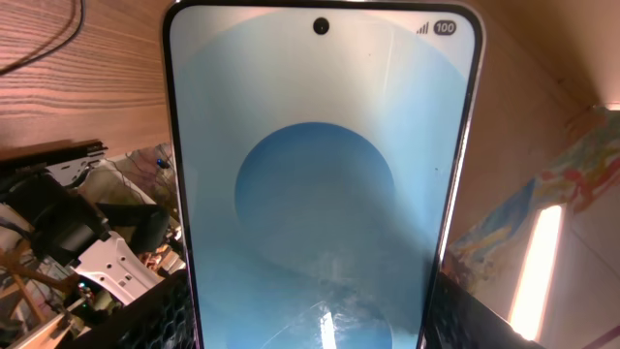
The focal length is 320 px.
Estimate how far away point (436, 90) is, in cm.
7.0
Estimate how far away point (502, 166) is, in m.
0.828
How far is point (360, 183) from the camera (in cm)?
7.8
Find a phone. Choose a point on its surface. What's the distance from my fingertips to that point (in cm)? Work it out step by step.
Where the fingertips would meet: pixel (307, 286), depth ≈ 9.5 cm
Phone: pixel (322, 87), depth ≈ 7.1 cm
Ahead = object depth - fingertip depth = 7.1 - 9.5 = -2.4 cm
Right of the fingertips ≈ 0.3 cm
Down from the fingertips ≈ -5.3 cm
Total distance = sqrt(ahead^2 + right^2 + down^2) = sqrt((-2.4)^2 + 0.3^2 + (-5.3)^2) = 5.8 cm
